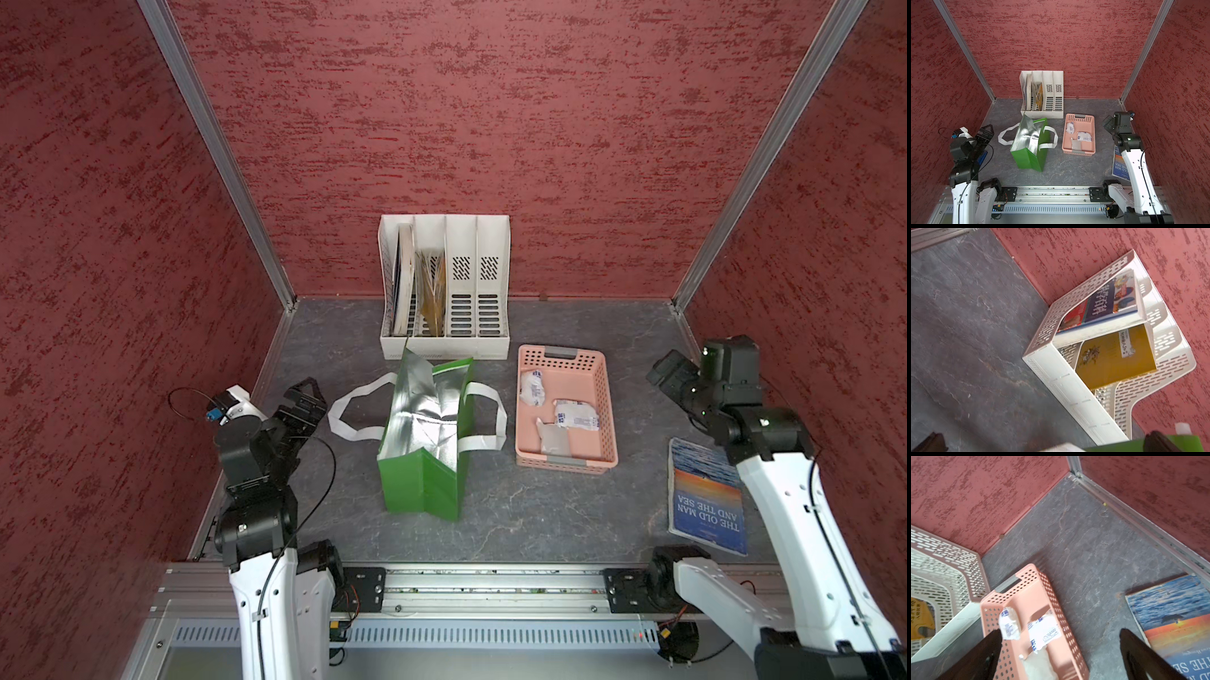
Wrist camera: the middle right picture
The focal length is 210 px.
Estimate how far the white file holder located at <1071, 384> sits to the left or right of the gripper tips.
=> Roughly 6 cm to the right.
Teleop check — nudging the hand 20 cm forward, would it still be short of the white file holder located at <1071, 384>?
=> yes
